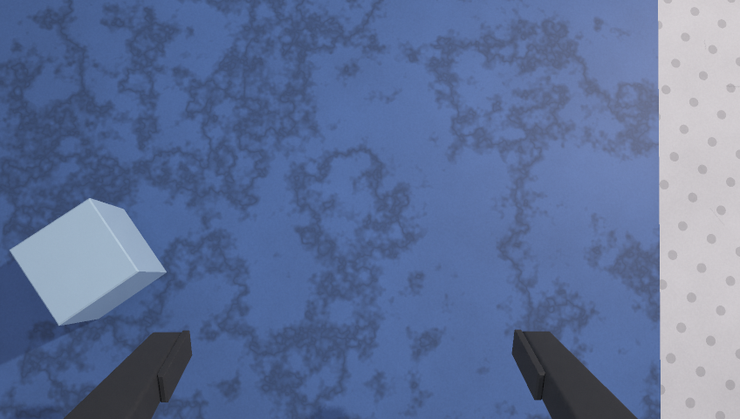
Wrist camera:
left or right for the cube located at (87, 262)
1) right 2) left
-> 2)
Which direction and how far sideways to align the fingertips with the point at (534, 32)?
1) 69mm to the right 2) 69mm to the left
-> 1)
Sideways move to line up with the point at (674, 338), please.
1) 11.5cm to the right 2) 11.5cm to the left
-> 1)
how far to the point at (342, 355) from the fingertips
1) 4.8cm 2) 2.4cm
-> 1)
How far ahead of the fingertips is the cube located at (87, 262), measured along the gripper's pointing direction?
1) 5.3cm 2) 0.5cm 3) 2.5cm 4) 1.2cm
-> 3)
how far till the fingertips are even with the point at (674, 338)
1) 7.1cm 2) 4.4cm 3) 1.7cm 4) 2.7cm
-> 2)
